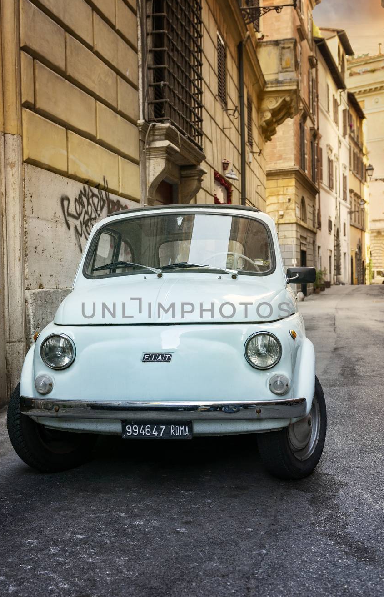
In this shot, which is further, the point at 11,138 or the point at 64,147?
the point at 64,147

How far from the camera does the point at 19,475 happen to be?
404 cm

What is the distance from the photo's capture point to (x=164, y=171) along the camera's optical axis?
1133cm

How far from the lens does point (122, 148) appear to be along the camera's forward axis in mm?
10094

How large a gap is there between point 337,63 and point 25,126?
4434 cm

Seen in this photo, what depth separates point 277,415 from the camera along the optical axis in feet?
11.1

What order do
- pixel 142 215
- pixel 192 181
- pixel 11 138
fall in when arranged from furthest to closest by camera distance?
1. pixel 192 181
2. pixel 11 138
3. pixel 142 215

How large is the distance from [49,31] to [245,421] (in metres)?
6.00

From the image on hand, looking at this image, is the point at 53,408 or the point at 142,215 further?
the point at 142,215

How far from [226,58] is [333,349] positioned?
10489mm

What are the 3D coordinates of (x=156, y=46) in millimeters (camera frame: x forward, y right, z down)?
(11547, -639, -4536)

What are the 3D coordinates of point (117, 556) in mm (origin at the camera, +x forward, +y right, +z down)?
(2765, -327, 1126)

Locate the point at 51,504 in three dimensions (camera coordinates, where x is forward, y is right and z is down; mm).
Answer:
(3449, -765, 1120)

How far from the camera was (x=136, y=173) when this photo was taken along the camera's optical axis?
10.8m

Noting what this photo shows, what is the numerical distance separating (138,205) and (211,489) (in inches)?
303

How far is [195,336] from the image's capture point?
353 centimetres

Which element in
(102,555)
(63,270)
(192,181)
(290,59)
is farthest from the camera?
(290,59)

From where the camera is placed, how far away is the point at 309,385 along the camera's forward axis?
3599 mm

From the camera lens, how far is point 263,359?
3.46 m

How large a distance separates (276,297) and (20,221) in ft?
12.0

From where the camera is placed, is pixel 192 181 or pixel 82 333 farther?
pixel 192 181

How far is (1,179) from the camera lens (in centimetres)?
652

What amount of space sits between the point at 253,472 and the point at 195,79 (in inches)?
439
